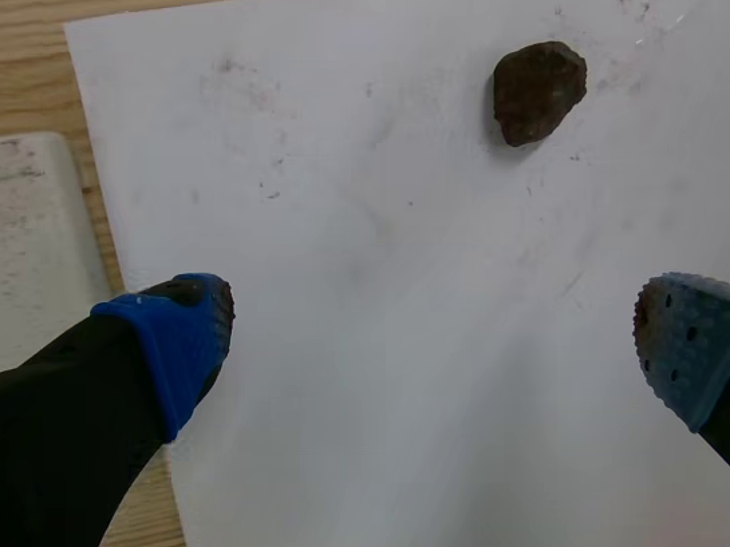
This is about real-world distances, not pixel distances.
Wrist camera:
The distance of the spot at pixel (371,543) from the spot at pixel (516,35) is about 17.2 centimeters.
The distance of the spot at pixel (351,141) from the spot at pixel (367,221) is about 2.4 centimeters.
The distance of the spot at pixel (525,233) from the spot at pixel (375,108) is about 6.1 centimeters.
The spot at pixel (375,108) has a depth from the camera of 16.1 centimeters.
